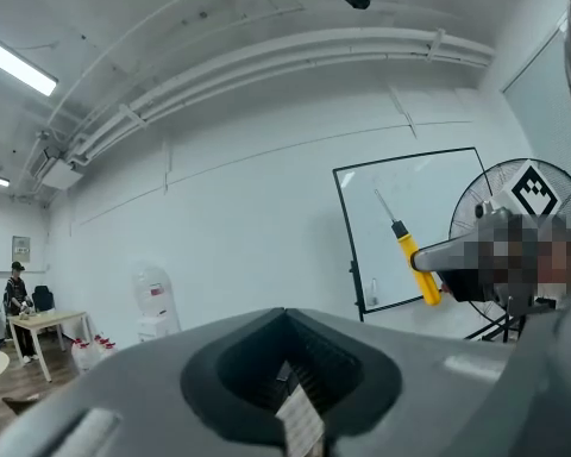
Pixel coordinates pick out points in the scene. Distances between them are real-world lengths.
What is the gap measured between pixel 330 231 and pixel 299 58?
1369 millimetres

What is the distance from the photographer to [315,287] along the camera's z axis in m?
1.289

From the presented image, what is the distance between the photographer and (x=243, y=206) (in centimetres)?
143.7

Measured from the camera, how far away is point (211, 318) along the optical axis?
1398mm

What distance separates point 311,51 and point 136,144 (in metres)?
2.305

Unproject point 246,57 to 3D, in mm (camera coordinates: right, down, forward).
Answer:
(-280, -1252, 978)

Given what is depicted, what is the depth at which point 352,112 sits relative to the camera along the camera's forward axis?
1.377m

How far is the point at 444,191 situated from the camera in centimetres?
92.0

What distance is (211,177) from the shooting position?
1516 millimetres

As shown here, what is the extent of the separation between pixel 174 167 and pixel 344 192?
1.667 meters

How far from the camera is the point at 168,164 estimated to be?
1627 millimetres

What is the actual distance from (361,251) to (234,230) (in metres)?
0.962

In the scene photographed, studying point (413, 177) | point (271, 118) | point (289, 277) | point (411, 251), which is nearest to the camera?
point (411, 251)

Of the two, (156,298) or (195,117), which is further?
(195,117)

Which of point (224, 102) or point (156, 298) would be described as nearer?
point (156, 298)

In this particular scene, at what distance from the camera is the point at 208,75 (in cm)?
110.9

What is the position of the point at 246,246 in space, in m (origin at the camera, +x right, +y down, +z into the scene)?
(-0.306, 0.148, 1.401)
